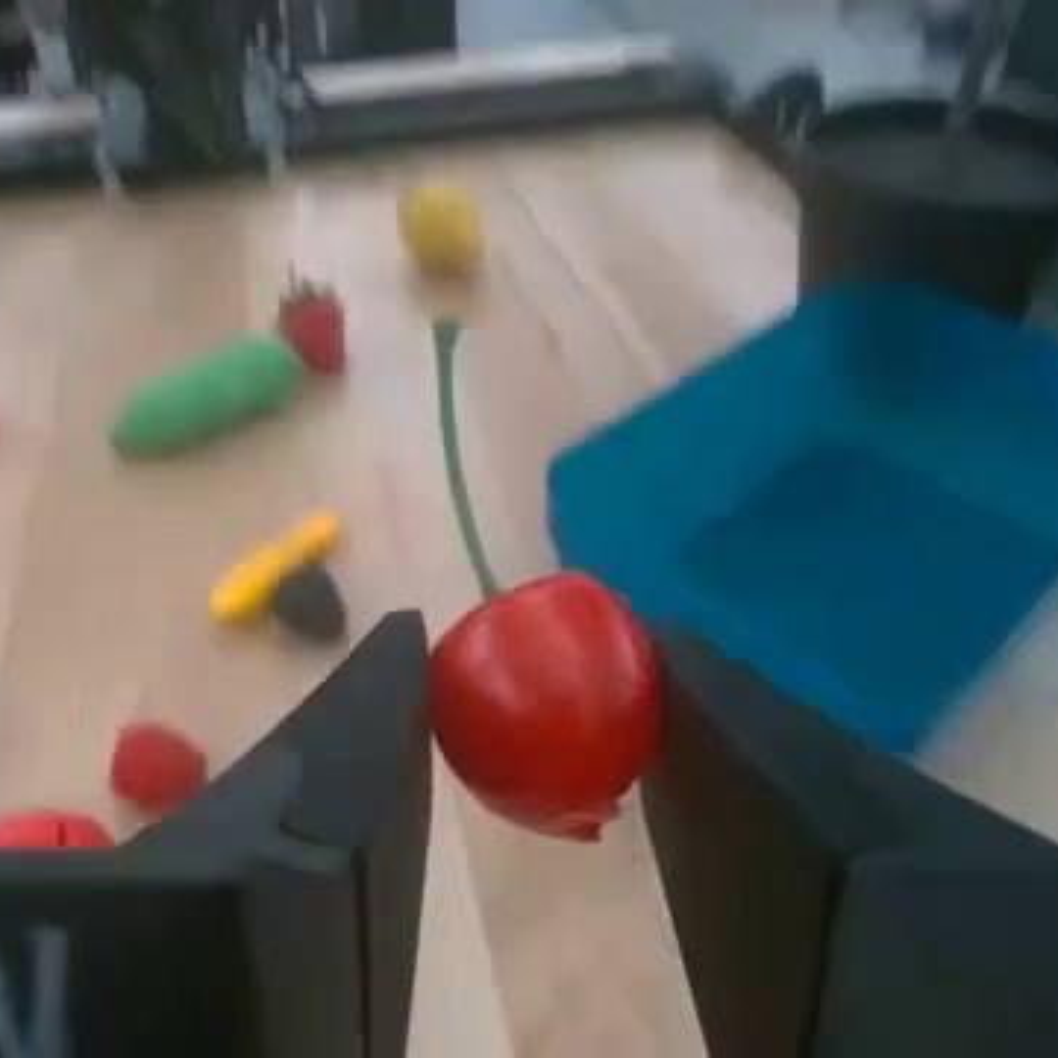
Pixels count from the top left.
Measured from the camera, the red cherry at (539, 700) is 4 inches away.
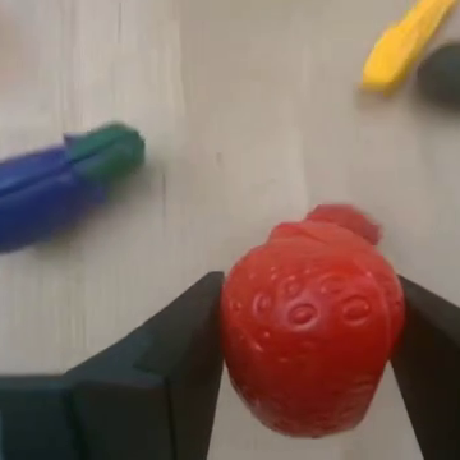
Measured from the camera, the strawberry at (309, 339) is 3 inches away.
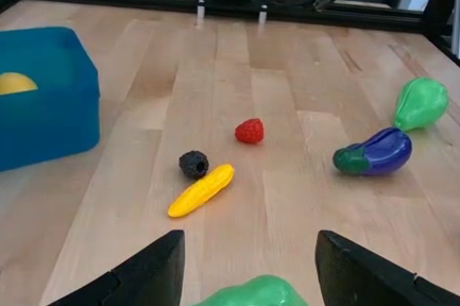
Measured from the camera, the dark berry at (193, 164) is 11 inches away.
